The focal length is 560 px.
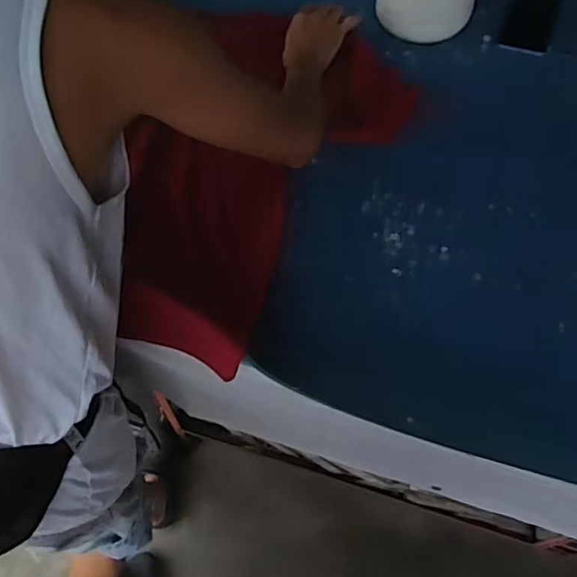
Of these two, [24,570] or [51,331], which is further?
[24,570]

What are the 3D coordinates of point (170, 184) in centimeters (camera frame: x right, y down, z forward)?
(-17.0, -14.3, 79.1)

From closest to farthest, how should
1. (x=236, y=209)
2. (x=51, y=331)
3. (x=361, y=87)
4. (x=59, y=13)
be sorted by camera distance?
(x=59, y=13) → (x=51, y=331) → (x=236, y=209) → (x=361, y=87)

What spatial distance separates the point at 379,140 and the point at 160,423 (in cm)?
91.9

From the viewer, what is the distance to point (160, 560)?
4.460 feet

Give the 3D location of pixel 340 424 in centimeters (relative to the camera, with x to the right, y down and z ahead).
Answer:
(12.6, 34.8, 139.1)

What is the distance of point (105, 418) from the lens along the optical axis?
2.125 ft

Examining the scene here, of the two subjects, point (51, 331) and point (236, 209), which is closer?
point (51, 331)

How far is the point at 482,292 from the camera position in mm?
727

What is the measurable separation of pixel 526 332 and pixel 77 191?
1.754 ft

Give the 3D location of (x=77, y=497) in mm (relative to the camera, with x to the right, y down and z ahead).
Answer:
(-251, 250, 624)

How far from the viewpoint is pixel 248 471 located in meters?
1.504

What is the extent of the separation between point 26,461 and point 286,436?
0.893 metres

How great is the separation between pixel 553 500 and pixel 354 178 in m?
0.938

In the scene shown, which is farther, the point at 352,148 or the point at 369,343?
the point at 352,148

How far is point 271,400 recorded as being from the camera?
4.608 feet

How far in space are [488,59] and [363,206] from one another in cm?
37.0

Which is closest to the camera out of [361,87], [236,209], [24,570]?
[236,209]

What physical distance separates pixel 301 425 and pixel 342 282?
2.501ft

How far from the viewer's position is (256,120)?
0.616m

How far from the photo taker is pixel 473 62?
950mm

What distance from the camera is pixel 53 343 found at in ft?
1.710

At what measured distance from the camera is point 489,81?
3.033 ft
